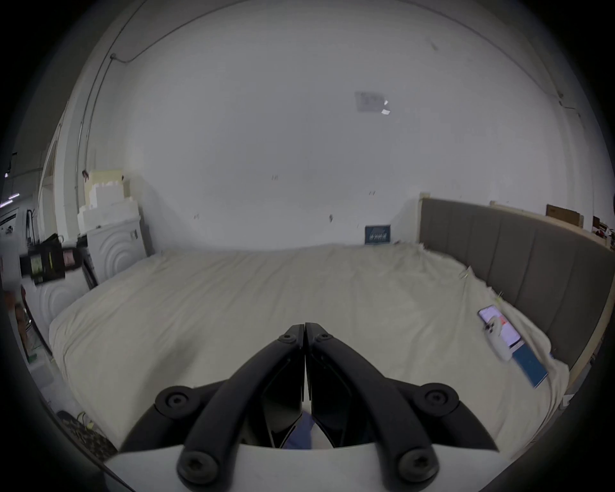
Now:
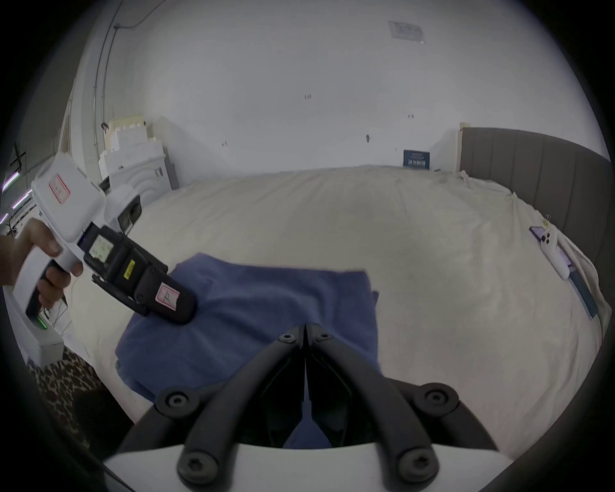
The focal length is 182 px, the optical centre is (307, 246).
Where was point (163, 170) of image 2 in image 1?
[138, 233]
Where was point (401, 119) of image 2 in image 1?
[363, 196]
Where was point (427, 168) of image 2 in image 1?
[387, 241]
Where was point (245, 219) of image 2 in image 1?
[218, 334]
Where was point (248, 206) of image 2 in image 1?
[219, 315]
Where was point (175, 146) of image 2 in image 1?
[149, 208]
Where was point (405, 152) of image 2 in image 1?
[367, 228]
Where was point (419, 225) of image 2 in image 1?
[362, 344]
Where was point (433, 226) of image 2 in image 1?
[373, 344]
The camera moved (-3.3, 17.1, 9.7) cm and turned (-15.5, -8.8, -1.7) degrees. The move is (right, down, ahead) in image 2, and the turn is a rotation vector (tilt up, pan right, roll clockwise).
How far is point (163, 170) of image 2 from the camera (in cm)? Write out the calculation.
In image 1: (138, 233)
Lens distortion: too large to triangulate
Depth ≈ 112.4 cm
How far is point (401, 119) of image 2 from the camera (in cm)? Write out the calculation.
In image 1: (363, 196)
Lens distortion: too large to triangulate
Depth ≈ 81.0 cm
